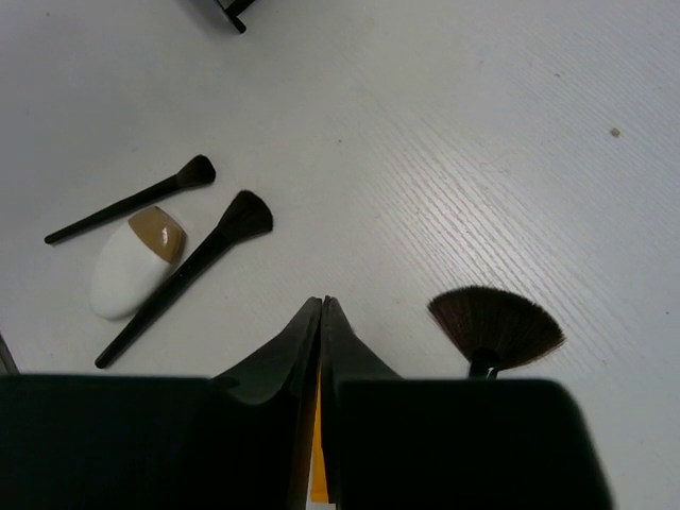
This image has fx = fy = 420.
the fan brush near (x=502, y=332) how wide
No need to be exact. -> 5 cm
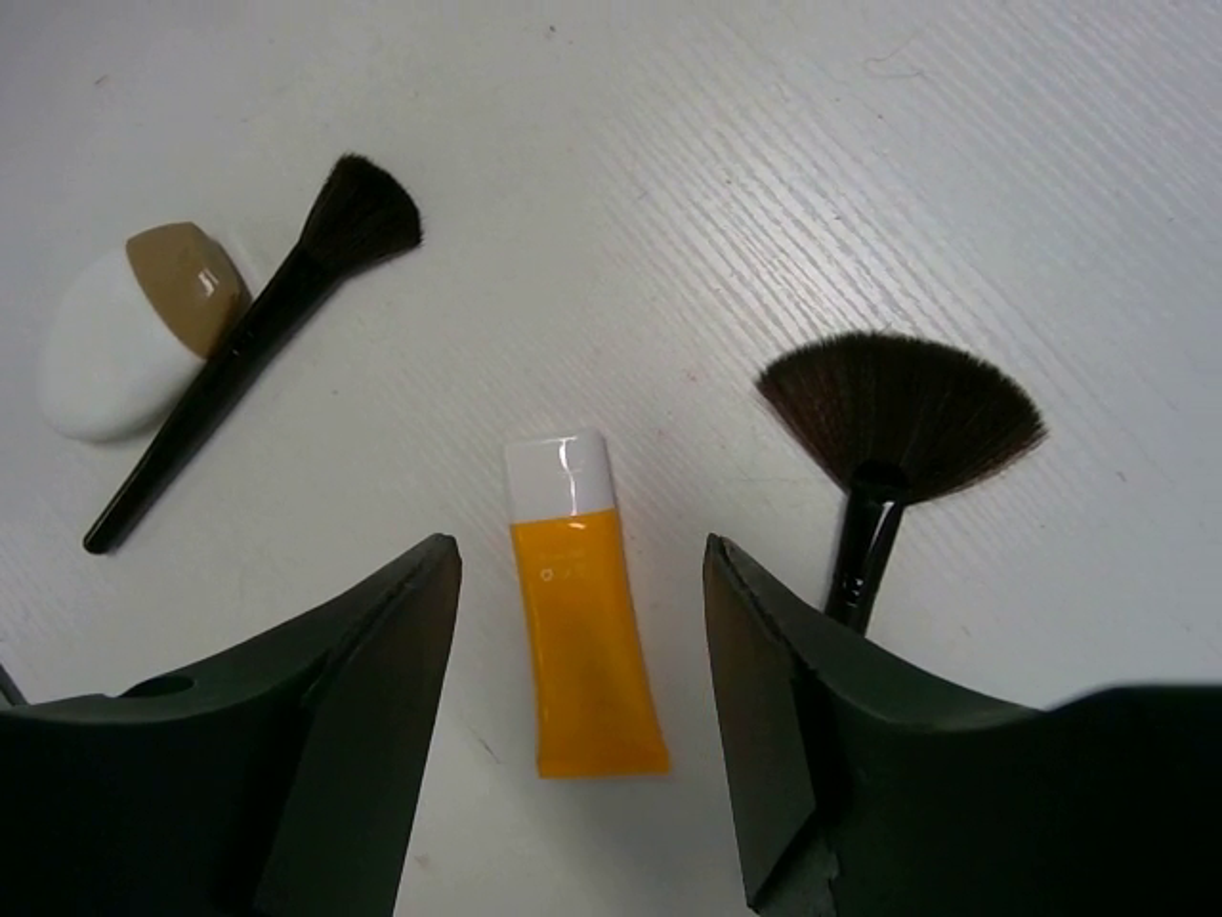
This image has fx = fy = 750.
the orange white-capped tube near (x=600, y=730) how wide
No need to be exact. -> 3 cm
